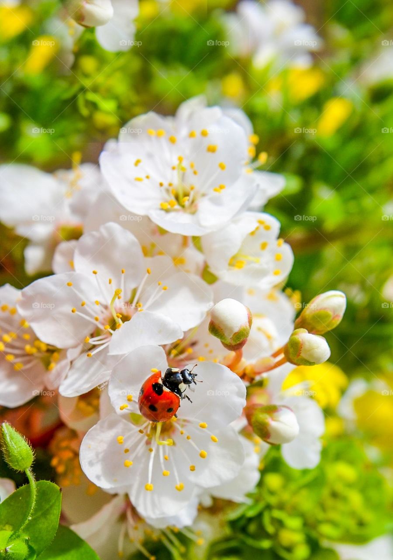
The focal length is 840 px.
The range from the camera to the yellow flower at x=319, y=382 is 5.6in.
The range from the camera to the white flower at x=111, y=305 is 4.3in.
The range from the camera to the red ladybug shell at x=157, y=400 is 3.9in.
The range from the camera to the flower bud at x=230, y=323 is 4.0in.
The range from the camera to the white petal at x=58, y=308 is 4.2in.
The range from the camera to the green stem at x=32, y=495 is 3.8in.
